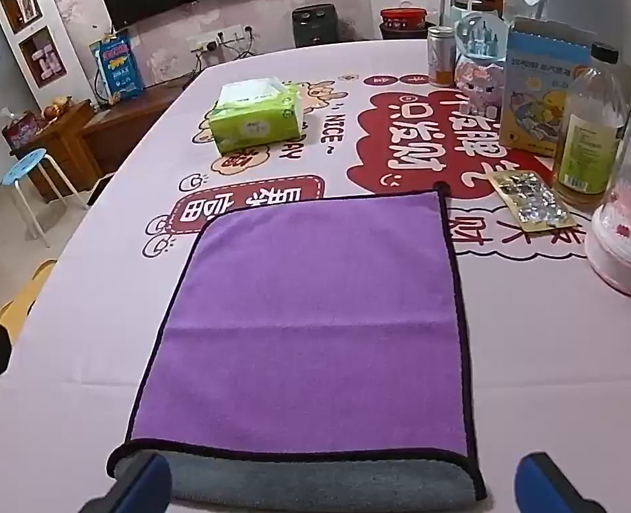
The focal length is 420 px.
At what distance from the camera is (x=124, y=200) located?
615 millimetres

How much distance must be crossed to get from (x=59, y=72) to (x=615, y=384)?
3105mm

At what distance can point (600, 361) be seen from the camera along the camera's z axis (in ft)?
0.95

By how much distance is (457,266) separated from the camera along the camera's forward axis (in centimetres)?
38.8

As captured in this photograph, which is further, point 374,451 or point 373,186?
point 373,186

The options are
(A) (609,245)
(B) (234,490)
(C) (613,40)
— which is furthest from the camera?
(C) (613,40)

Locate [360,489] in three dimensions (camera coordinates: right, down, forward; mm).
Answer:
(29, 158, 247)

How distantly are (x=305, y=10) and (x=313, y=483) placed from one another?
215.1 centimetres

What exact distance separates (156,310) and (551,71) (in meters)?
0.55

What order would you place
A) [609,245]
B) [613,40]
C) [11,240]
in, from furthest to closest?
[11,240] > [613,40] > [609,245]

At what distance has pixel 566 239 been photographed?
39.5 centimetres

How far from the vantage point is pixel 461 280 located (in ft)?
1.24

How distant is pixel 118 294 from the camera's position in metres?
0.46

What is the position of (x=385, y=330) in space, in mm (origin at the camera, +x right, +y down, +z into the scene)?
(61, 63, 349)

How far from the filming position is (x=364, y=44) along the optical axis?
37.73 inches

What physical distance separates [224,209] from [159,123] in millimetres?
430

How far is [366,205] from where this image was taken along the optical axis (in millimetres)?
471

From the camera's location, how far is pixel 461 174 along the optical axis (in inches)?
19.61

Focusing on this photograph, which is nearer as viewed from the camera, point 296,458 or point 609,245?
point 296,458

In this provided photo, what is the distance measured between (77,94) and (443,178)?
2.75 m

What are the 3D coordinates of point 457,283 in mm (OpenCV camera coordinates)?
(134, 23, 372)

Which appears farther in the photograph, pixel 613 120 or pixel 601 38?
pixel 601 38

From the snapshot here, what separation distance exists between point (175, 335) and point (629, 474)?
0.43 m
